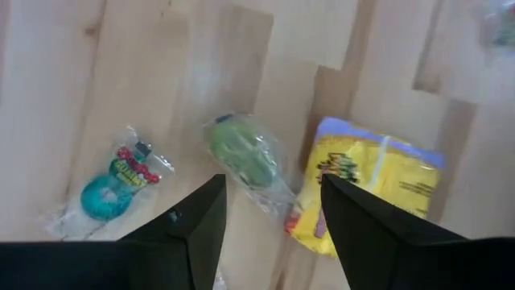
Which way should the end effector shift to line up with the yellow square packet at [394, 169], left or right? Answer: right
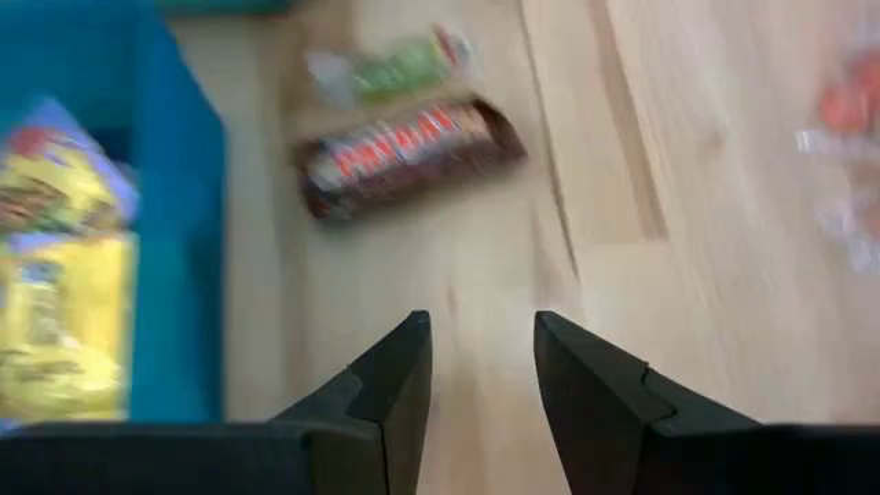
Which way should the end effector shift to line up with the blue bin at [90, 54], left or right? Answer: left
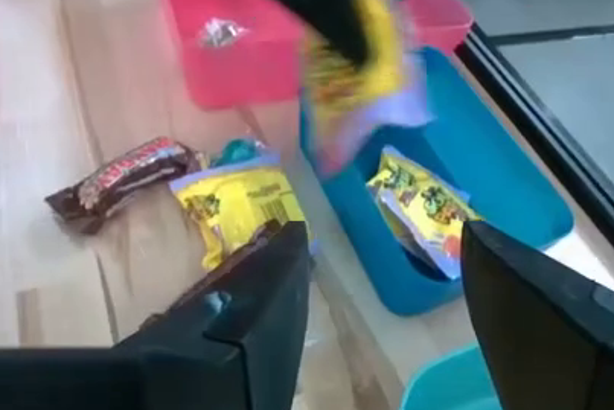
Which way should the end effector shift to line up with the yellow candy packet at [236, 197], left or right? Answer: left
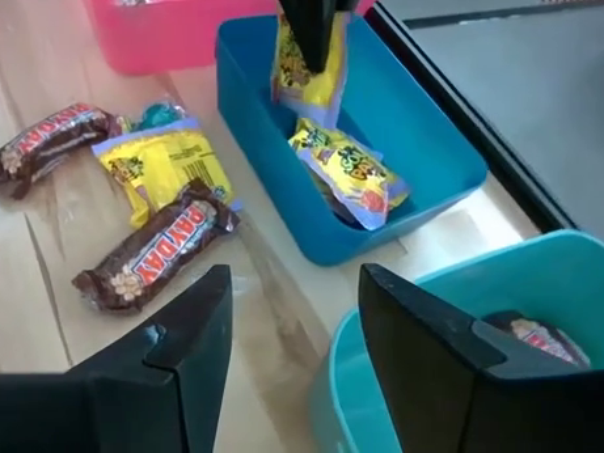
Which way should the end effector shift to line up with the brown candy bar at [135, 270], left or right? Answer: left
